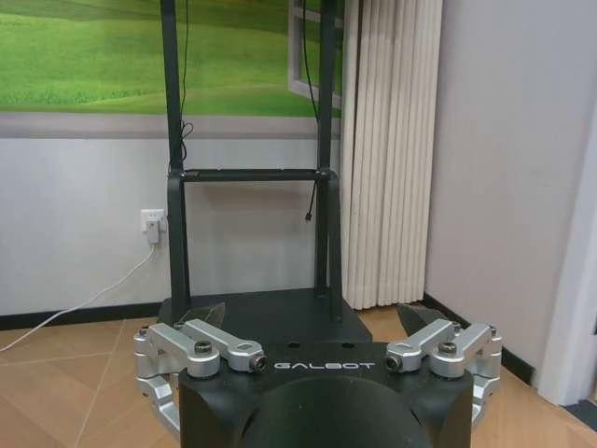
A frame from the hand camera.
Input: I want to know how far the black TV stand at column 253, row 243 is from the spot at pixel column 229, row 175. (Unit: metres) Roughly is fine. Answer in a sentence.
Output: The distance separating the black TV stand at column 253, row 243 and the spot at pixel column 229, row 175 is roughly 0.4 m.
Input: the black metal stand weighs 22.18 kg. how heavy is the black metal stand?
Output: it weighs 22.18 kg.
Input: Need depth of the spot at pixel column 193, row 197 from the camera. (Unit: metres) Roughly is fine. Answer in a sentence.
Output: The z-distance from the camera to the spot at pixel column 193, row 197 is 1.4 m.
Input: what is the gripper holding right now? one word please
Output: nothing
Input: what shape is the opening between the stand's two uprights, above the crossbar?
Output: it's a tall rectangle.
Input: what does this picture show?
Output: a silver and black robot gripper points toward a tall black metal stand in a room with a cream curtain and a green landscape picture on the wall.
